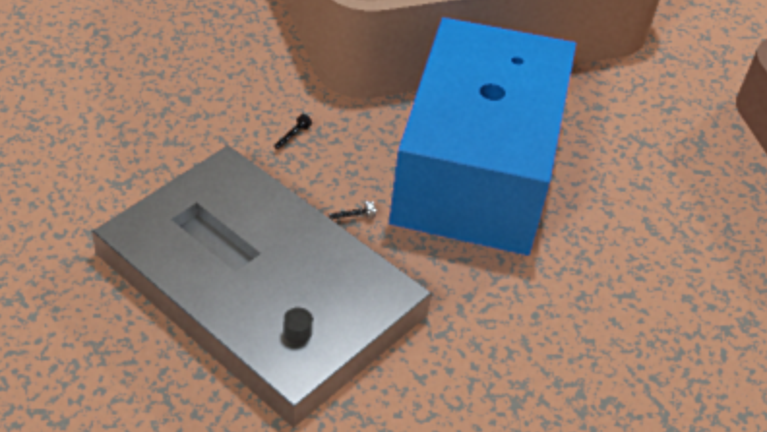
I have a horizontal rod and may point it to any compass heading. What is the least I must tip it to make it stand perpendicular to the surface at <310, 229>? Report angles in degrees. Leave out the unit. 90
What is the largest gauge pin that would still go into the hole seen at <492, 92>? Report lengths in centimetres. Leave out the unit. 1
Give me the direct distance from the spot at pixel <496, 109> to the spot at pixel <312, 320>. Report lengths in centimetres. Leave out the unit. 12
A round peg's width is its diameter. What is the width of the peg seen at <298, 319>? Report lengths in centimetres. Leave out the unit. 1
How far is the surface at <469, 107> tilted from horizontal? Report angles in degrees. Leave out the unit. 0
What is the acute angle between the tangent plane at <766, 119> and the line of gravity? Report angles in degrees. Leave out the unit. 0
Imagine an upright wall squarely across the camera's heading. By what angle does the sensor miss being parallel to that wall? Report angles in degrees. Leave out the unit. 46
